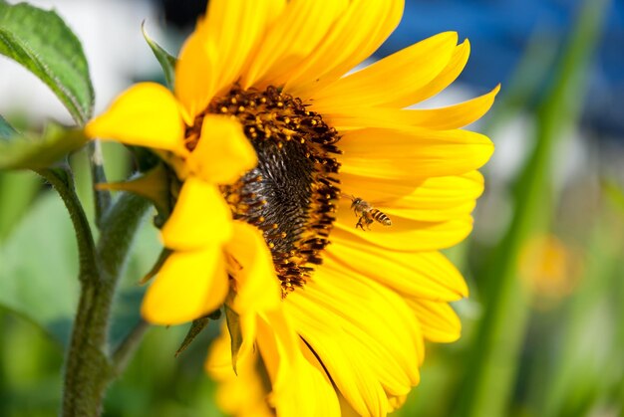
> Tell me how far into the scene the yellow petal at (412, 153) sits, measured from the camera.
35.5 centimetres
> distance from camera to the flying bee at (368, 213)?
37.4 centimetres
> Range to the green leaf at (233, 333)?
31.9 centimetres
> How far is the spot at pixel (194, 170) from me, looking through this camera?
30.2 centimetres
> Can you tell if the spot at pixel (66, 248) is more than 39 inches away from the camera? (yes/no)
No
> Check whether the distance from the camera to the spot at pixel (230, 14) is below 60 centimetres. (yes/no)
Yes
